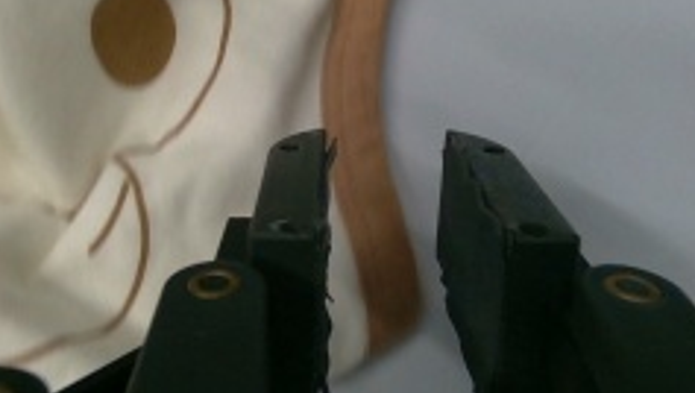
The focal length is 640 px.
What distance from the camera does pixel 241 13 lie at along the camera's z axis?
140 mm

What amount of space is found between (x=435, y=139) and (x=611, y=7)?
5.0 cm

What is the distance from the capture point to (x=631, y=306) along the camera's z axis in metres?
0.067

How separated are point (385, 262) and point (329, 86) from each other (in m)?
0.039

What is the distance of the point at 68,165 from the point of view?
13.1cm

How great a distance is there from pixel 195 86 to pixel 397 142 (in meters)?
0.048

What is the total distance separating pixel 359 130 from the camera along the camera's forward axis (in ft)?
0.394

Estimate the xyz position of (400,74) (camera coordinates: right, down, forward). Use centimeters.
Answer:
(1.1, -2.6, 13.4)

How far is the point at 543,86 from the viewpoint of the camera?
13.5 cm

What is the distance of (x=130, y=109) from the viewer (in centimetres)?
13.8

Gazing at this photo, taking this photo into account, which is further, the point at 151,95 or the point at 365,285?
the point at 151,95

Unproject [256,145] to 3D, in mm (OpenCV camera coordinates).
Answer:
(-18, -10, 127)

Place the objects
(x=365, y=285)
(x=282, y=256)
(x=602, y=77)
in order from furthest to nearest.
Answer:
(x=602, y=77) > (x=365, y=285) > (x=282, y=256)

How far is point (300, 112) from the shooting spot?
132 millimetres

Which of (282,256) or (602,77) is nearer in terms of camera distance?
(282,256)

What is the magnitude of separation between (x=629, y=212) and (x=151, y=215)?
9.2 centimetres

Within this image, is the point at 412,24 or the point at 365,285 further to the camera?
the point at 412,24

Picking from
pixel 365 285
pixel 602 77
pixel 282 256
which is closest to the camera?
pixel 282 256

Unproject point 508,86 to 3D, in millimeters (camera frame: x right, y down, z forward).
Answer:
(34, -24, 136)

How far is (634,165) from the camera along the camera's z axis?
12.9 cm

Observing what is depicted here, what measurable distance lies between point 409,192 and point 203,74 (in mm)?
55

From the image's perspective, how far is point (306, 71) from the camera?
0.441ft

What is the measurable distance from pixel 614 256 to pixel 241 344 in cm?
8.7
